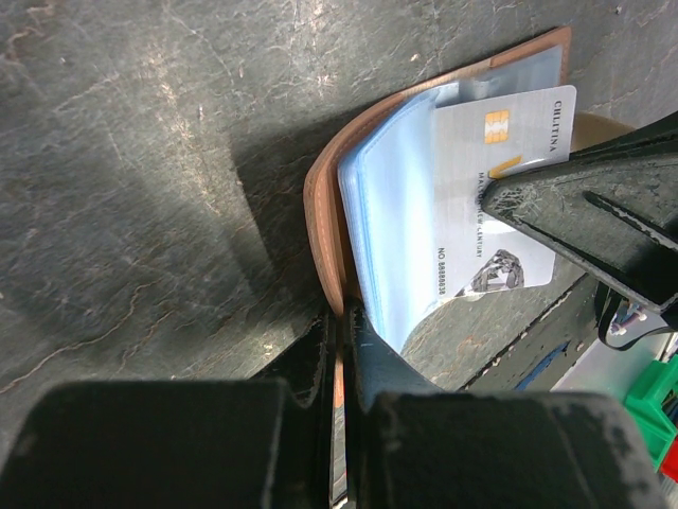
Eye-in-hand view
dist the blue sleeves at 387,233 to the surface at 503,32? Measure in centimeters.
Roughly 9.2 centimetres.
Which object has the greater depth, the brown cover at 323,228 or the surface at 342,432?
The brown cover at 323,228.
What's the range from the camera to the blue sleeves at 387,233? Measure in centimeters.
It's 13.6 centimetres away.
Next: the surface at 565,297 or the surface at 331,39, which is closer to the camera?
The surface at 331,39, I think.
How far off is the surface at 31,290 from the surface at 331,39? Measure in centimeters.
About 9.5 centimetres apart.
